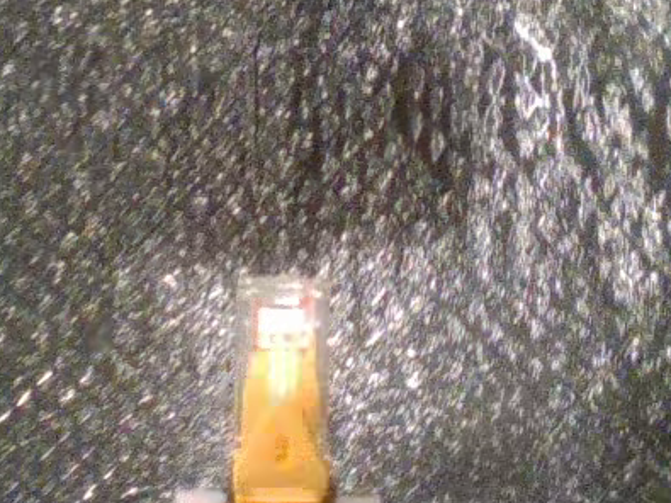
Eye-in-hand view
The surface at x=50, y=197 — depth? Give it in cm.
30.5

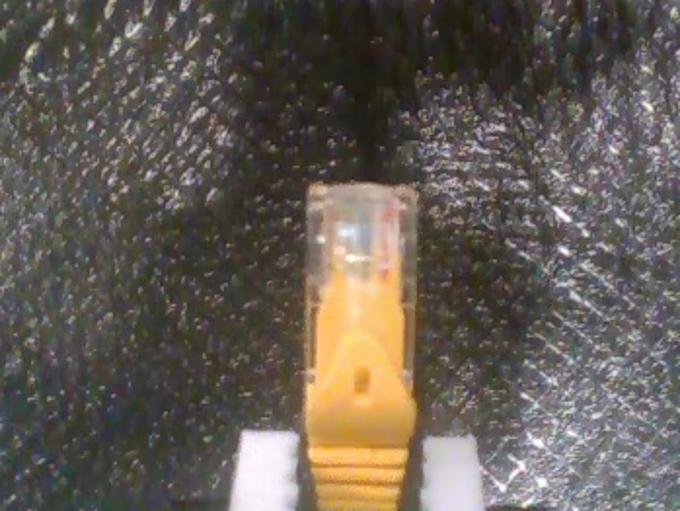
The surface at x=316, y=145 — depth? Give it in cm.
39.4

